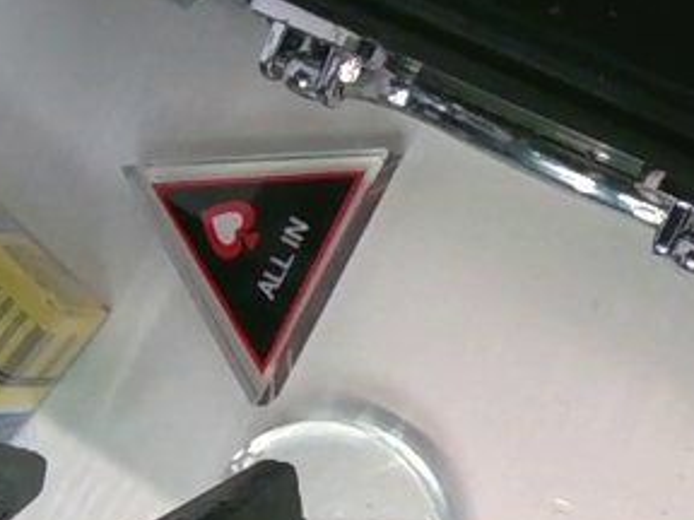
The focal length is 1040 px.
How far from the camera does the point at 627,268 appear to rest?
0.241m

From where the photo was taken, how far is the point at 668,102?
0.202 m

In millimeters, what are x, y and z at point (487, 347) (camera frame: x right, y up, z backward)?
(34, -21, -253)

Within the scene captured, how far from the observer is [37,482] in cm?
26.2

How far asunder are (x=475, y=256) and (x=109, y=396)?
105 millimetres

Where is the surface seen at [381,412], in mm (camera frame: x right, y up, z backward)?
(9, -38, -262)

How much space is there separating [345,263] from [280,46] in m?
0.056

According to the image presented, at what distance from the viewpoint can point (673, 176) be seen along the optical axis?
0.201 meters

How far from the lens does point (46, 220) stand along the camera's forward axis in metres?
0.302

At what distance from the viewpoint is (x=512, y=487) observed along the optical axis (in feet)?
0.812

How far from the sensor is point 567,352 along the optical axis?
0.804 feet

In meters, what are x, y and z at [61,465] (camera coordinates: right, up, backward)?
(-0.073, -0.055, -0.295)

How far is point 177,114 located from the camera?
0.290 meters

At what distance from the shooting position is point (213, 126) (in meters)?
0.286

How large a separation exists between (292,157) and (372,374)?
57mm

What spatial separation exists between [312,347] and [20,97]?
0.106m
